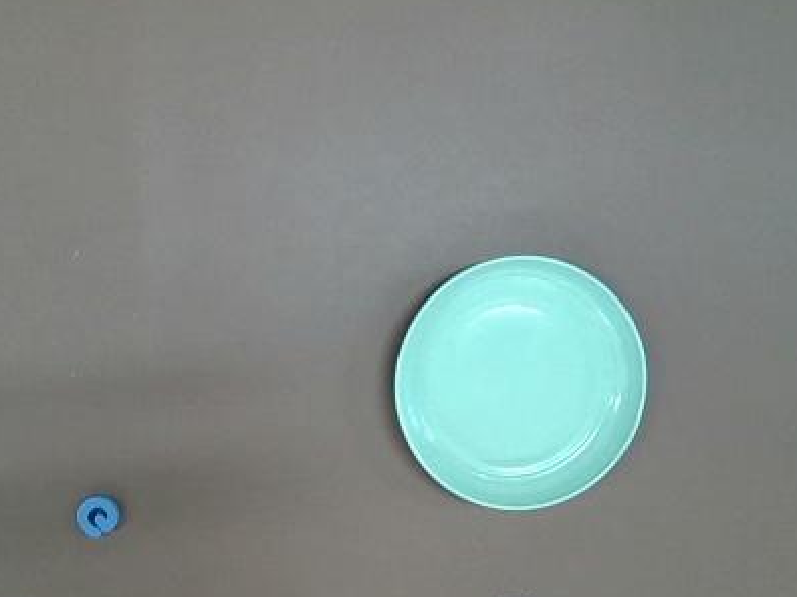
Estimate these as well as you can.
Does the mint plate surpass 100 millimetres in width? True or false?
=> True.
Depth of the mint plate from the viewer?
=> 620 millimetres.
